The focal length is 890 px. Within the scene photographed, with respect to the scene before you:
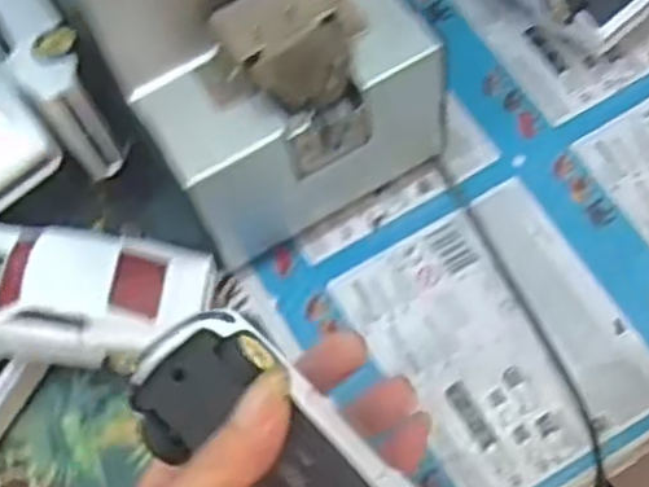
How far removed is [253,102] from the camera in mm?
380

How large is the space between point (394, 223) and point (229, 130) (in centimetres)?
10.5

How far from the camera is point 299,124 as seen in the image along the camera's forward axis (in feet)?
1.24

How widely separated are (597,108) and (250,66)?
0.19m

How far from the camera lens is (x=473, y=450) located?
0.38 m

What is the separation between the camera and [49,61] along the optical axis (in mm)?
406

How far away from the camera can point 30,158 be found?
0.41m

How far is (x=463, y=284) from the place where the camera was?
420 millimetres

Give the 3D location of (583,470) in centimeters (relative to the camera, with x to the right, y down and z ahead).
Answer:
(11.2, 9.8, 36.6)

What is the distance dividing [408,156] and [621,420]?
0.622 ft

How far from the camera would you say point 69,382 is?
1.361 feet

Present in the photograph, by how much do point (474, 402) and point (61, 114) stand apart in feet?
0.72

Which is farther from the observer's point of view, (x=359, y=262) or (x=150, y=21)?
(x=359, y=262)

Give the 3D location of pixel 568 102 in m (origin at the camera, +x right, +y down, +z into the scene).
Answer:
(0.125, -0.071, 0.460)

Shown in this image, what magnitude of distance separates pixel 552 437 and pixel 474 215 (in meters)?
0.12

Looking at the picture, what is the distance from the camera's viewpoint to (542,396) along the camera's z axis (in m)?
0.39

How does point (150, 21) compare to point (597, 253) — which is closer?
point (150, 21)

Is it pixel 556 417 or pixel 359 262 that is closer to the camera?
pixel 556 417

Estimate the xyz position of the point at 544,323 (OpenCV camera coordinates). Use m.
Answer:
(0.102, 0.037, 0.401)

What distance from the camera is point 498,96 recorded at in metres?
0.47

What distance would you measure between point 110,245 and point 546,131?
8.69 inches
